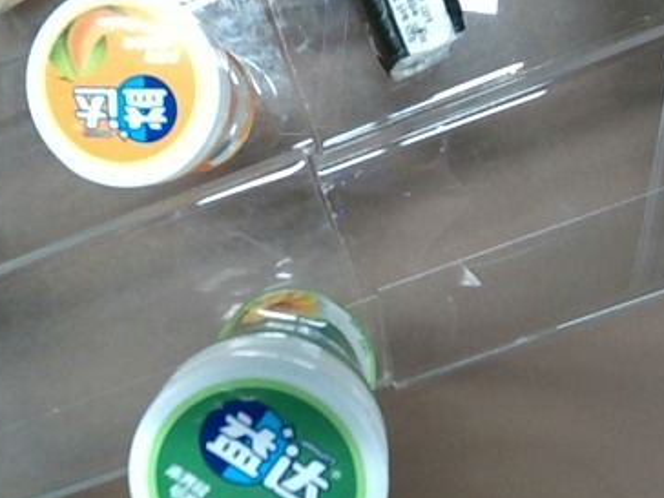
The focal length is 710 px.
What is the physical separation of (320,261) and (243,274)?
25 mm

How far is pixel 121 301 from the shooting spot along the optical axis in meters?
0.23

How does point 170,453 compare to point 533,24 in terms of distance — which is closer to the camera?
point 170,453

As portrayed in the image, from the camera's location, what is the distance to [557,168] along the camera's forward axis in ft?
1.14

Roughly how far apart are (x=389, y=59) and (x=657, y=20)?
0.19 m

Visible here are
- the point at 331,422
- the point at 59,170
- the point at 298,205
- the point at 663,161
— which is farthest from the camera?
the point at 59,170

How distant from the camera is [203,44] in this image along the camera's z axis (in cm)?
19.4

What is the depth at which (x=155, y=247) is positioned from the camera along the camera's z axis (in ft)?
0.72

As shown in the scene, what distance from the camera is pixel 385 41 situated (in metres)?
0.23

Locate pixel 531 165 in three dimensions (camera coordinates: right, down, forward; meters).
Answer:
(0.097, -0.040, 0.343)

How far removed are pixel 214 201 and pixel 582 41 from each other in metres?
0.23

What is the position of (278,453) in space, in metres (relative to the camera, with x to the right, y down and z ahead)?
(-0.011, 0.041, 0.140)

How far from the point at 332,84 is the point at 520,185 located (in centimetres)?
10.6

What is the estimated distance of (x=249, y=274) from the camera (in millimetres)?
227

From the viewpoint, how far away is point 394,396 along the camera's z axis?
1.242ft

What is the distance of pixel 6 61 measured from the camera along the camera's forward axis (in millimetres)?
365

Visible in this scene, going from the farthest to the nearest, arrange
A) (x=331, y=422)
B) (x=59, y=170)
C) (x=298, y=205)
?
(x=59, y=170), (x=298, y=205), (x=331, y=422)

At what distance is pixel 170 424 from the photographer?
142 mm

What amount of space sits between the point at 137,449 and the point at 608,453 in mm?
309

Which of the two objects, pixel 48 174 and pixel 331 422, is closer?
pixel 331 422

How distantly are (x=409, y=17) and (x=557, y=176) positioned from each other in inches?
6.28

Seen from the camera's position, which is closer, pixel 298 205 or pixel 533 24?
pixel 298 205

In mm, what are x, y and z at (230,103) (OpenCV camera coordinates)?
(-30, -43, 211)
